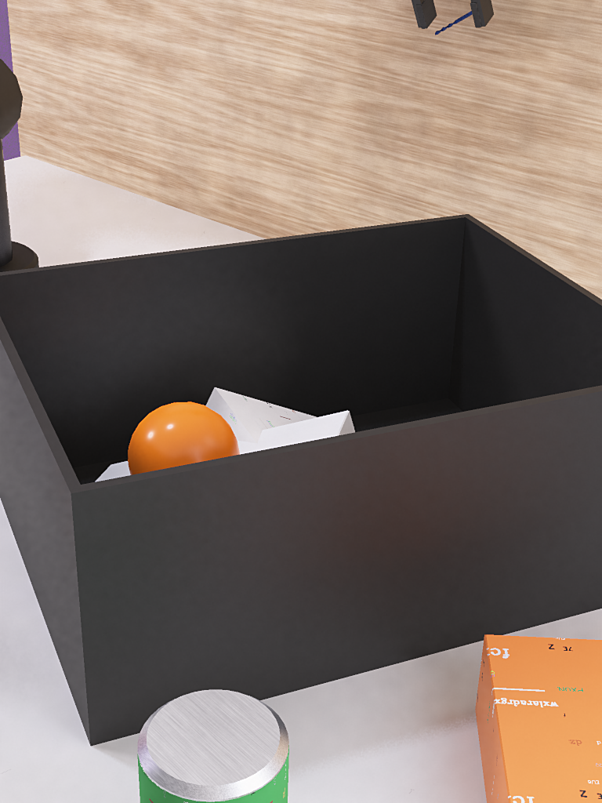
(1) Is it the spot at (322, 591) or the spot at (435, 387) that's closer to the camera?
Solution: spot at (322, 591)
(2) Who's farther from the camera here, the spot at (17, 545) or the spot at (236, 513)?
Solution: spot at (17, 545)
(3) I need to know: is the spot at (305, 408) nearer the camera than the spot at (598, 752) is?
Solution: nope
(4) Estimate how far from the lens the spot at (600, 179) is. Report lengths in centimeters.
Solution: 108.3
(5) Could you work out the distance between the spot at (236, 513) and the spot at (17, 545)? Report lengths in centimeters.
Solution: 26.5
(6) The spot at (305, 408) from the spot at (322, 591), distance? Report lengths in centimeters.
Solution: 32.0
